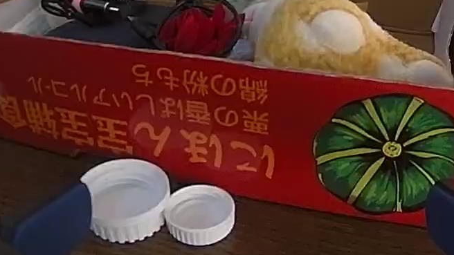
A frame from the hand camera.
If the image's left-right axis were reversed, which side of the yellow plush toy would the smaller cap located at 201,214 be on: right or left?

right

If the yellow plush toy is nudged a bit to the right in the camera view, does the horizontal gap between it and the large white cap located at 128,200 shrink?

no

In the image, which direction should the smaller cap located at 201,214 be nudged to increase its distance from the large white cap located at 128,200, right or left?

right

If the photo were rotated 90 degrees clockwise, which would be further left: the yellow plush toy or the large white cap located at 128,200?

the large white cap

